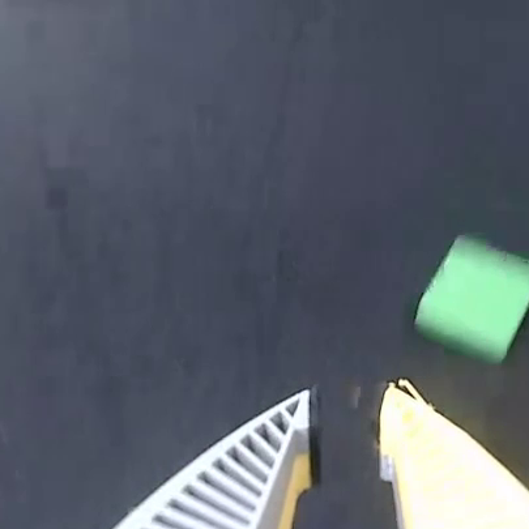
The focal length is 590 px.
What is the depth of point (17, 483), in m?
0.205
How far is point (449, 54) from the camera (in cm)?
29.8
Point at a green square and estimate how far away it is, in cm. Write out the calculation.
Position in the image: (478, 299)
Opposite edges: (432, 277), (523, 318)
Apparent span = sqrt((523 - 432)**2 + (318 - 277)**2) = 100 px
Actual span ~ 3.6 cm
Distance = focal length * actual span / apparent span = 590 * 3.6 / 100 = 21.2 cm
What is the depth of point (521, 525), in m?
0.089
